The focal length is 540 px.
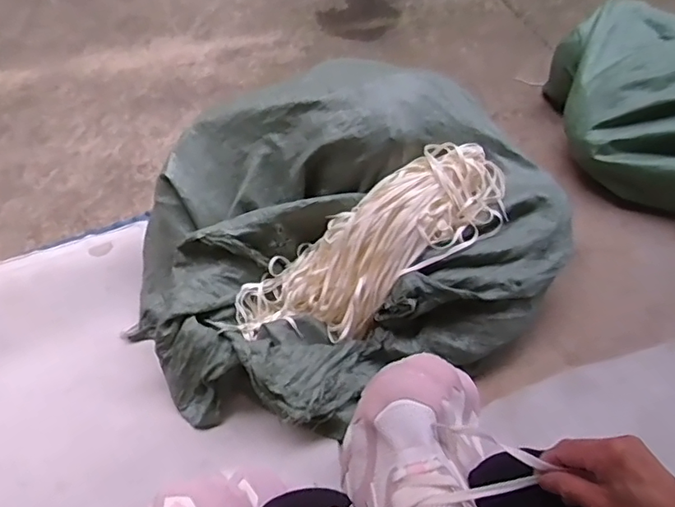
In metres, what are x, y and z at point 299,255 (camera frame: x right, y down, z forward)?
(-0.074, 0.004, 1.053)

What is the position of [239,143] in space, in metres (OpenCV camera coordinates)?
(-0.188, -0.211, 1.041)

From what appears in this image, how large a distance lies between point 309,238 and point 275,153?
6.86 inches

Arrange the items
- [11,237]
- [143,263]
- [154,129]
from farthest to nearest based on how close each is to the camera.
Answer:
[154,129]
[11,237]
[143,263]

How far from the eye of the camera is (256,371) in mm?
883

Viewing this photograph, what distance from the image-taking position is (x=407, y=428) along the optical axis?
1.575 feet

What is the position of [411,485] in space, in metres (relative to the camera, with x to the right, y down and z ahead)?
(0.062, 0.194, 0.450)

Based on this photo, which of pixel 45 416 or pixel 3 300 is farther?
pixel 3 300

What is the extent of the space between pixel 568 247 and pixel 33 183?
1.265m

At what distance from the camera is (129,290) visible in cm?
110.2

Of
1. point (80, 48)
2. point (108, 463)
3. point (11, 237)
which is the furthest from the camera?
point (80, 48)

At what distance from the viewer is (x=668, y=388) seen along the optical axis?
3.302 ft

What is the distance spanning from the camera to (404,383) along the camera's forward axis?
1.673 ft

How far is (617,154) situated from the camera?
4.054 feet

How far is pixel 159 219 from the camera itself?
105.7 cm

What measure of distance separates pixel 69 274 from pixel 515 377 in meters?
0.926

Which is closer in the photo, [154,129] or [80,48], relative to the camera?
[154,129]

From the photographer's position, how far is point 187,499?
0.583m

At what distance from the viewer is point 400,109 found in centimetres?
96.4

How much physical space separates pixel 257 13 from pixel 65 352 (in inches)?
55.25

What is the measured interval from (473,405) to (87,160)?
1.197 m

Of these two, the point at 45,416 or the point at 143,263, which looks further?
the point at 143,263

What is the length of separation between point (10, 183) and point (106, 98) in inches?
15.18
